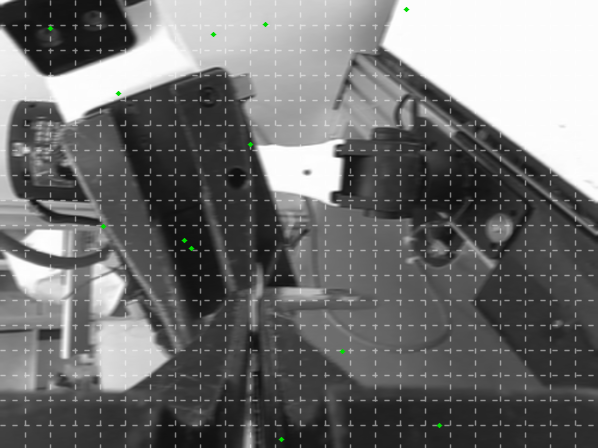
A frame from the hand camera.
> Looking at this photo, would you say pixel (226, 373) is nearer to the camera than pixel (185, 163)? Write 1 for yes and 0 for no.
1
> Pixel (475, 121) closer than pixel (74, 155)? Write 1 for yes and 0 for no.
0
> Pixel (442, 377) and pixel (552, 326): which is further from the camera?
Pixel (442, 377).
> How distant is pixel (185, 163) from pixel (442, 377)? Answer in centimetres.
48.7 cm.
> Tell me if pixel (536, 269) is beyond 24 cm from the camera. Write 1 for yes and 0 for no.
1
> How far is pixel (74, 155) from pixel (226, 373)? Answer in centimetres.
13.6 cm.
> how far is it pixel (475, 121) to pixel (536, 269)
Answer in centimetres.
17.5 cm.
